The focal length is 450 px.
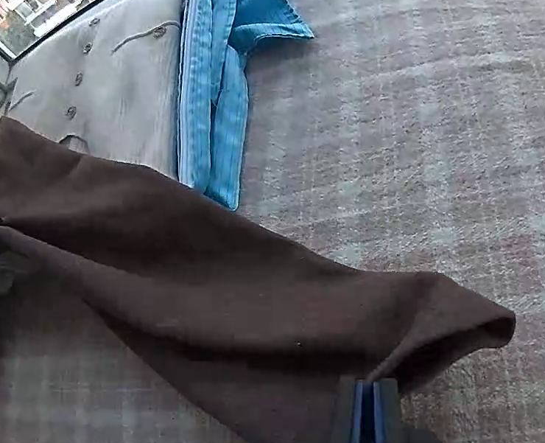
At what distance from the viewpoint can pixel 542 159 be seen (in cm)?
20.3

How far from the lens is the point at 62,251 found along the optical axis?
223 mm

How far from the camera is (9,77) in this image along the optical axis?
24.48 inches

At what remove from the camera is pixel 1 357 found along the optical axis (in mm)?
329

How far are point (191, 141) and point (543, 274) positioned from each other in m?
0.21

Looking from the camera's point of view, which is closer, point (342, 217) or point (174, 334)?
point (174, 334)

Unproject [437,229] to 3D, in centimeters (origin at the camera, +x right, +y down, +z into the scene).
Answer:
(8.0, 0.3, 21.3)

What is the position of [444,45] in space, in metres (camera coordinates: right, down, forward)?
(0.108, -0.120, 0.270)

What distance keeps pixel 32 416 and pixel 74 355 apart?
6.4 cm

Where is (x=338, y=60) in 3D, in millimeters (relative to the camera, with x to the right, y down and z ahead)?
(42, -113, 302)

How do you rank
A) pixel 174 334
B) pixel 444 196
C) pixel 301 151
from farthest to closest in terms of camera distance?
pixel 301 151, pixel 444 196, pixel 174 334

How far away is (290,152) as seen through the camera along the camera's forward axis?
10.95 inches

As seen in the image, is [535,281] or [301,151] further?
[301,151]

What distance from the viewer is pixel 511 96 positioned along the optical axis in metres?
0.23

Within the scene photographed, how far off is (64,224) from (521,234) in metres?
0.24

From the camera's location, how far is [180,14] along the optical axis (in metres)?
0.35

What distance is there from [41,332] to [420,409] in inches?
11.04

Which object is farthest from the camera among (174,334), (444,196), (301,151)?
(301,151)

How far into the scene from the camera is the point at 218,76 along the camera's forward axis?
0.32 meters

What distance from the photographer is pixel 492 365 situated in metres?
0.17

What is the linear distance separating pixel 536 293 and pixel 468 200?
5.9 cm

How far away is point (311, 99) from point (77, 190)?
15.8cm

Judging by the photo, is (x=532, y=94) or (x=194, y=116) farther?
(x=194, y=116)
